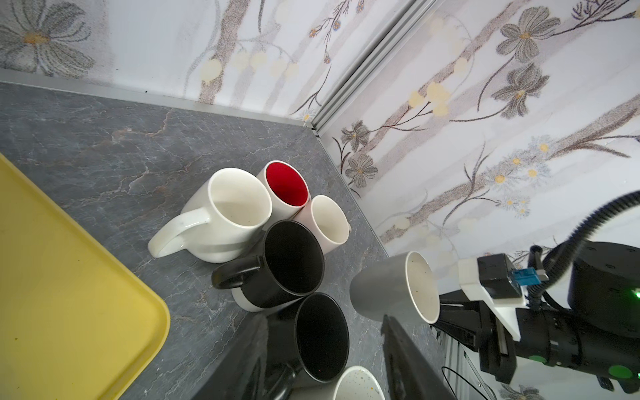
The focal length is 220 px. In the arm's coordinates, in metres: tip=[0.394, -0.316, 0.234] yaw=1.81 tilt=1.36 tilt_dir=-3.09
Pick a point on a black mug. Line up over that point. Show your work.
Black mug: pixel (250, 272)
Where the gripper would land: (166, 398)
Offset right in the image ~ 0.017 m
Offset up in the image ~ 0.090 m
Image right, in the arm's axes = (cos(yaw), sin(yaw)) = (cos(1.81), sin(1.81)) = (-0.237, 0.972)
Image up, in the arm's axes = (-sin(yaw), cos(yaw)) = (-0.972, -0.237)
Move = offset right * image right + offset up * image up = 0.017 * (-0.237, 0.972) + 0.090 * (-0.972, -0.237) = (-0.092, -0.005) m
New position = tip + move = (0.394, -0.316) + (-0.092, -0.005) = (0.302, -0.321) m
Length of the move = sqrt((-0.092)**2 + (-0.005)**2) = 0.092 m
Lined up already (within 0.02 m)? 0.092 >= 0.02, so no
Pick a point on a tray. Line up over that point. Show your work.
Tray: pixel (85, 320)
Where the gripper would land: (166, 398)
Offset right in the image ~ -0.087 m
Offset up in the image ~ 0.042 m
Image right, in the arm's axes = (cos(yaw), sin(yaw)) = (cos(1.81), sin(1.81)) = (-0.237, 0.972)
Image up, in the arm's axes = (-sin(yaw), cos(yaw)) = (-0.972, -0.237)
Move = offset right * image right + offset up * image up = -0.087 * (-0.237, 0.972) + 0.042 * (-0.972, -0.237) = (-0.020, -0.095) m
New position = tip + move = (0.394, -0.316) + (-0.020, -0.095) = (0.374, -0.411) m
Length of the move = sqrt((-0.020)**2 + (-0.095)**2) = 0.097 m
Lined up already (within 0.02 m)? 0.097 >= 0.02, so no
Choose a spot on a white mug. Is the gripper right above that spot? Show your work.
White mug: pixel (225, 221)
Where the gripper would land: (166, 398)
Offset right in the image ~ -0.027 m (measured in the arm's xy plane; from this camera angle, the point appears right of the landing spot)
Offset up in the image ~ 0.124 m
Image right, in the arm's axes = (cos(yaw), sin(yaw)) = (cos(1.81), sin(1.81)) = (-0.237, 0.972)
Image up, in the arm's axes = (-sin(yaw), cos(yaw)) = (-0.972, -0.237)
Move = offset right * image right + offset up * image up = -0.027 * (-0.237, 0.972) + 0.124 * (-0.972, -0.237) = (-0.114, -0.056) m
New position = tip + move = (0.394, -0.316) + (-0.114, -0.056) = (0.280, -0.372) m
Length of the move = sqrt((-0.114)**2 + (-0.056)**2) = 0.127 m
Lined up (within 0.02 m)? 0.127 >= 0.02, so no
